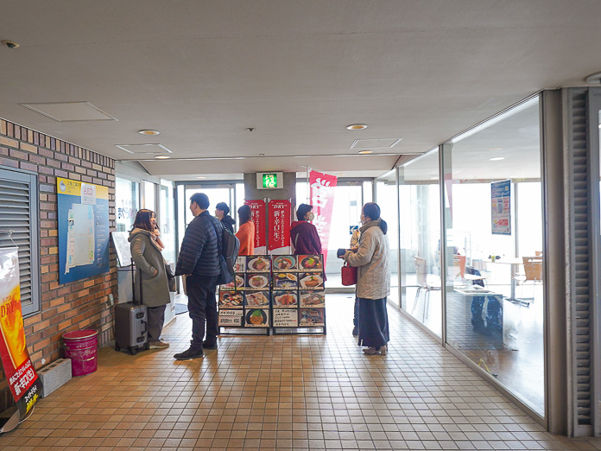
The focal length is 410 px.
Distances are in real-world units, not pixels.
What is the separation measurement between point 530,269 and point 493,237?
0.56 meters

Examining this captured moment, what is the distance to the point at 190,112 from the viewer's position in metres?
3.24

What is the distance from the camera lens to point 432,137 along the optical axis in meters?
4.49

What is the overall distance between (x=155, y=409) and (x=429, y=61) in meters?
3.12

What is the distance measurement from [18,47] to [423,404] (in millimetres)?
3564

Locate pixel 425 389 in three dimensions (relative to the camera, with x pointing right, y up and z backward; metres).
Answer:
(1.08, -1.42, -3.66)

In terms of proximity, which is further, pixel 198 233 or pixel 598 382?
pixel 198 233

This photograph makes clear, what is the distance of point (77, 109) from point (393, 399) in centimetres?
336

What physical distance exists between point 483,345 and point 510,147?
1.85m

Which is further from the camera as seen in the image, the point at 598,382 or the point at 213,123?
the point at 213,123

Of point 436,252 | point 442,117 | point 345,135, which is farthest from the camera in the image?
point 436,252

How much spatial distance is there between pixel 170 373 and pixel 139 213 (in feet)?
5.93

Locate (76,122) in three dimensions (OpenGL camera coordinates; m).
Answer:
(-1.89, 0.87, -3.39)

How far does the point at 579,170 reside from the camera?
116 inches

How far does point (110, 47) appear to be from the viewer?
6.54ft

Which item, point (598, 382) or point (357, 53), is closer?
point (357, 53)

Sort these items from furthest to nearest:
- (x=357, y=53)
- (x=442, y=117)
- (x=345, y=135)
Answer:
1. (x=345, y=135)
2. (x=442, y=117)
3. (x=357, y=53)

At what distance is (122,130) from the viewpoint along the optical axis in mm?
3767

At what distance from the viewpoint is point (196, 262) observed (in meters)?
4.45

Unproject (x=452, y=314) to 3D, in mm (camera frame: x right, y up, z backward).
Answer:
(1668, -983, -4662)

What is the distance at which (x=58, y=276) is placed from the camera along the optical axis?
3.91 meters

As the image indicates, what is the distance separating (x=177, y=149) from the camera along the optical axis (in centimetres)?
490

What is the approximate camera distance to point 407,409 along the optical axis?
3.27 meters
